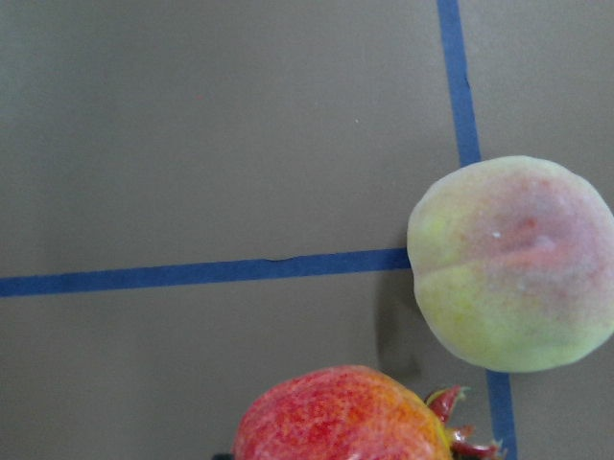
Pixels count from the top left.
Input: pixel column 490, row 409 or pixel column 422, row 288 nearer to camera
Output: pixel column 422, row 288
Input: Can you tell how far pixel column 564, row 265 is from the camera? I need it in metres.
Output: 0.137 m
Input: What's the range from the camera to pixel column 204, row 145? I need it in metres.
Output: 0.223 m
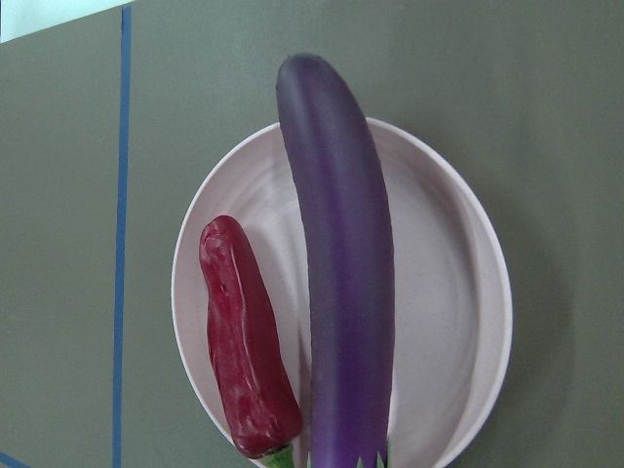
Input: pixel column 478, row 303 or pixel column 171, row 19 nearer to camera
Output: pixel column 478, row 303
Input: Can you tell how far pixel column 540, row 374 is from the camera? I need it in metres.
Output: 0.216 m
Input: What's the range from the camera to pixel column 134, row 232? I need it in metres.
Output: 0.353 m
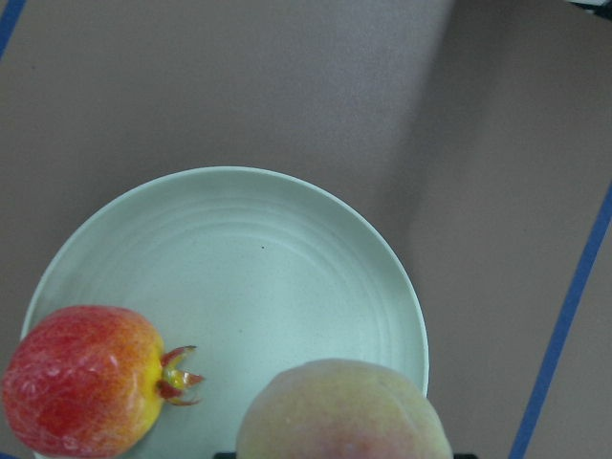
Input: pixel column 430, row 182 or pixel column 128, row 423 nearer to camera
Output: pixel column 128, row 423
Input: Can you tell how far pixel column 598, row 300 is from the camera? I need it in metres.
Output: 0.296 m
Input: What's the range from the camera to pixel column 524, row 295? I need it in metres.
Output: 0.292 m
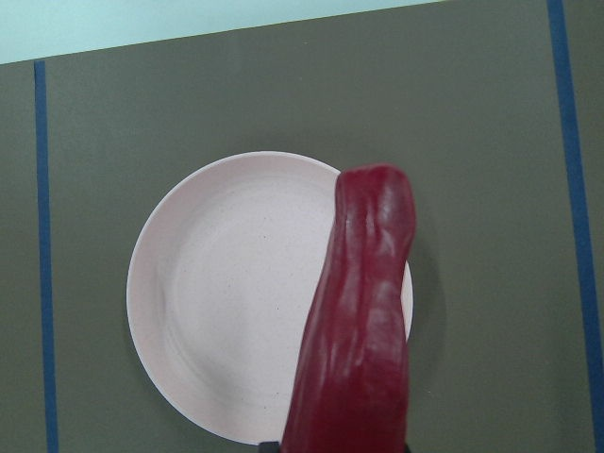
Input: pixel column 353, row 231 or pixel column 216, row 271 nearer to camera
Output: pixel column 353, row 231
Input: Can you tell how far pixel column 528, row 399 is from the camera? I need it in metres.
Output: 0.303 m
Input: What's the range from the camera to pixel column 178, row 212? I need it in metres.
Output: 0.323 m
